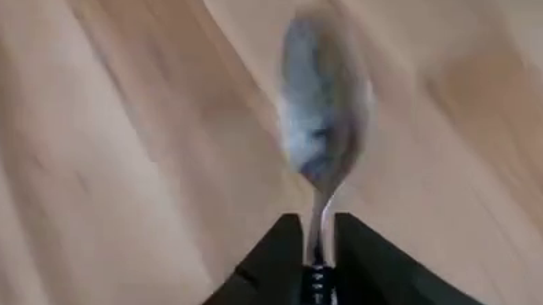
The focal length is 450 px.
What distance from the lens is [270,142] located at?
143 mm

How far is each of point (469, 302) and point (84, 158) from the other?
122 mm

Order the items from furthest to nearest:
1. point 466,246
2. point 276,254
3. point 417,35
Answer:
point 417,35
point 466,246
point 276,254

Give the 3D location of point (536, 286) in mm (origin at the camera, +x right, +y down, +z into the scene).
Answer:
(74, 37, 121)

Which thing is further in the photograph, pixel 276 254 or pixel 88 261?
pixel 88 261

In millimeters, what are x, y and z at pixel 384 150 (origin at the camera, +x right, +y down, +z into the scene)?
(35, -1, 139)

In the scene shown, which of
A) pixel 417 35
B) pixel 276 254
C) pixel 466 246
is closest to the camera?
pixel 276 254

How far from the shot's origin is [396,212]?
0.432 ft

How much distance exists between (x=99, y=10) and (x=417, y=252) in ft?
0.459

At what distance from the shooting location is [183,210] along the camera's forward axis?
0.136 m

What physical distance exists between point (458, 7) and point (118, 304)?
0.149m

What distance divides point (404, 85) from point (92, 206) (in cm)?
10.7

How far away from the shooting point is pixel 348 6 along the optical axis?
0.528 ft

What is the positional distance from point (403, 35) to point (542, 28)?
4.8 cm

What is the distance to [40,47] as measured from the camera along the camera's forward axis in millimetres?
163

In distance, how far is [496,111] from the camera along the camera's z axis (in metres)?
0.142

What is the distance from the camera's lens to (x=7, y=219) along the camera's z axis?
0.139 meters

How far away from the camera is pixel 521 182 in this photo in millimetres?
133

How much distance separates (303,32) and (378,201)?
0.215 feet

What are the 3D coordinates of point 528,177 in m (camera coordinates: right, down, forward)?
(0.078, 0.008, 0.133)

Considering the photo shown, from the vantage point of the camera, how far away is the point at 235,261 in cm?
12.9

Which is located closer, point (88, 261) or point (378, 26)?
point (88, 261)

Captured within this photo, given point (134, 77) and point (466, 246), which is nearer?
point (466, 246)
